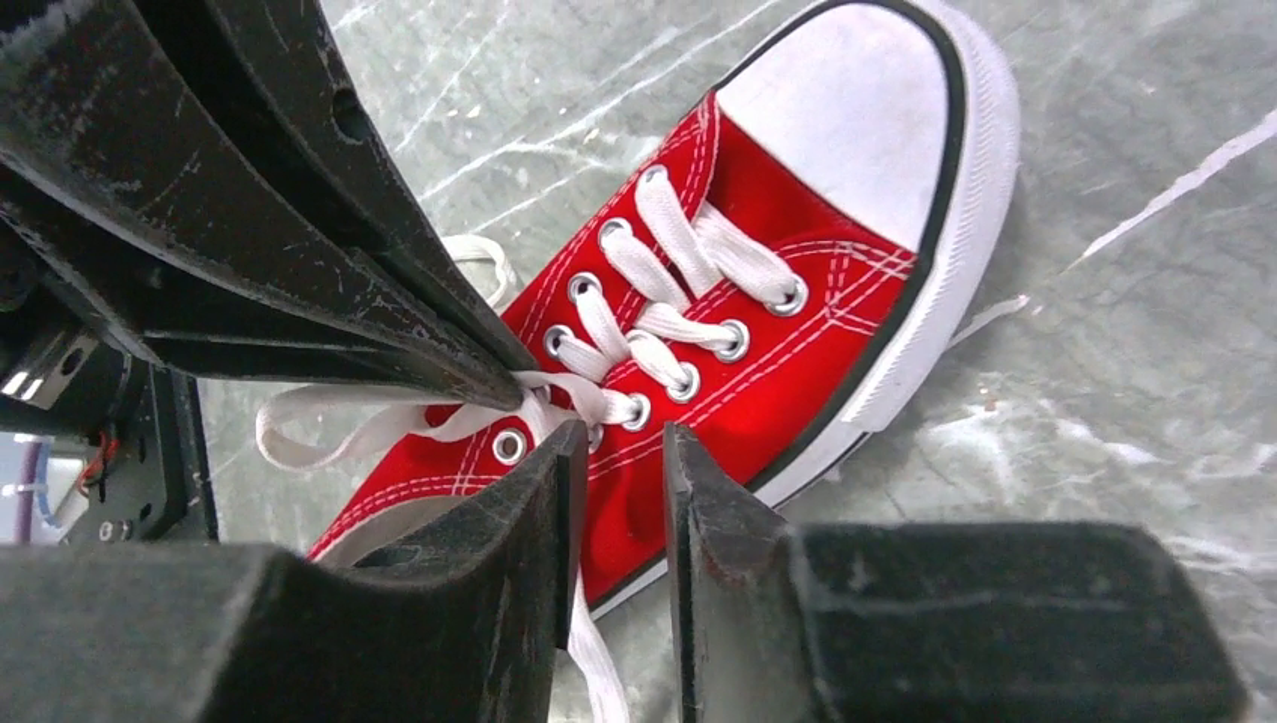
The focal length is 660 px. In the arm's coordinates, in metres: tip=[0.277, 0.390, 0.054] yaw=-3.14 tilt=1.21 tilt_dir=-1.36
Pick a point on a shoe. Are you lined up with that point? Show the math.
Shoe: pixel (743, 309)
Spot straight below the gripper: (643, 445)
Error right in the image ≈ 0.028 m
Error up in the image ≈ 0.028 m
Image right, in the arm's axes = (cos(yaw), sin(yaw)) = (cos(-3.14), sin(-3.14)) = (-1.000, -0.002)
Image up, in the arm's axes = (-sin(yaw), cos(yaw)) = (0.002, -1.000)
Move = error right × image right + error up × image up = 0.028 × (-1.000, -0.002) + 0.028 × (0.002, -1.000) = (-0.028, -0.028) m
Target = tip + move = (0.277, 0.390) + (-0.028, -0.028) = (0.249, 0.362) m
Length of the move = √((-0.028)² + (-0.028)²) = 0.040 m
Lined up (within 0.02 m)? 0.040 ≥ 0.02, so no
